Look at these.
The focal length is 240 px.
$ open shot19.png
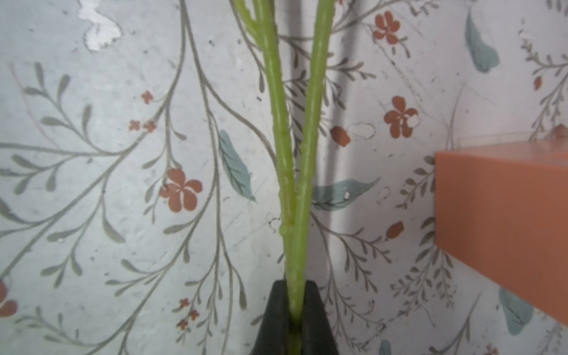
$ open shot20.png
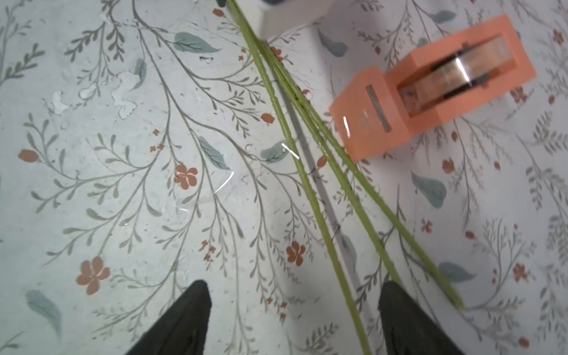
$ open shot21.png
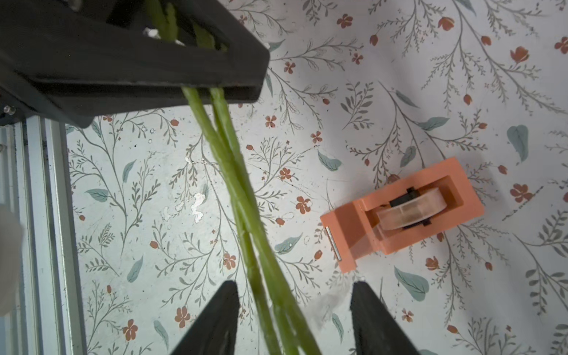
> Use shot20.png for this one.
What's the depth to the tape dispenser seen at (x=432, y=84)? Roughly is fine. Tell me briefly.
Roughly 14 cm.
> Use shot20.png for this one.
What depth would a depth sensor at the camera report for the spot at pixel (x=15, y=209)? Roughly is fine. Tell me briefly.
Approximately 16 cm.
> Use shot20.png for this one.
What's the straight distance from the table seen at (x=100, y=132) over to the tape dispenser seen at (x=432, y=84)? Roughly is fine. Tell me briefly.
~21 cm
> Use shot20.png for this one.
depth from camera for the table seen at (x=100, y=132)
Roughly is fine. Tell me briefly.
I'd say 16 cm.
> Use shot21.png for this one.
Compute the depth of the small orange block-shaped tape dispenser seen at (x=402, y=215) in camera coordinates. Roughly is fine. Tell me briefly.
About 18 cm from the camera.
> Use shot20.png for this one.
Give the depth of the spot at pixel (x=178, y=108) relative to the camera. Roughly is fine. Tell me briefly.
Estimated at 17 cm.
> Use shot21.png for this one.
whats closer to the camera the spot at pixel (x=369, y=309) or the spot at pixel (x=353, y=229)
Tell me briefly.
The spot at pixel (x=369, y=309), I think.
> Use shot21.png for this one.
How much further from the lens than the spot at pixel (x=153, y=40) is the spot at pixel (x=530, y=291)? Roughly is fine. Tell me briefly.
That's about 13 cm.
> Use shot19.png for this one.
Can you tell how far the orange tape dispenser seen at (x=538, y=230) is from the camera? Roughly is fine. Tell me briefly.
Maybe 7 cm.
